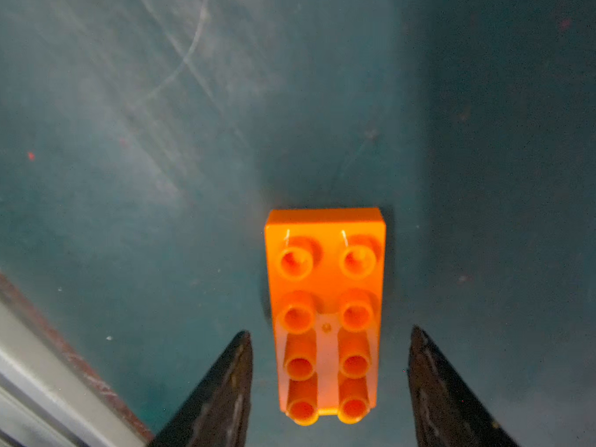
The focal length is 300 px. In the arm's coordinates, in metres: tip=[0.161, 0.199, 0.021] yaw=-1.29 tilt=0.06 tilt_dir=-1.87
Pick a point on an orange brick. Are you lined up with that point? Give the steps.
Orange brick: at (326, 244)
Spot straight below the gripper: (320, 352)
Gap right in the picture ≈ 0.002 m
Gap up in the picture ≈ 0.038 m
Picture right, in the arm's axes = (cos(yaw), sin(yaw)) = (cos(-1.29), sin(-1.29)) = (0.277, -0.961)
Picture up, in the arm's axes = (-sin(yaw), cos(yaw)) = (0.961, 0.277)
Move = gap right × picture right + gap up × picture up = 0.002 × (0.277, -0.961) + 0.038 × (0.961, 0.277) = (0.037, 0.009) m
Target = tip + move = (0.161, 0.199) + (0.037, 0.009) = (0.198, 0.208) m
Length of the move = √(0.037² + 0.009²) = 0.038 m
Lined up (within 0.02 m)? 0.038 ≥ 0.02, so no
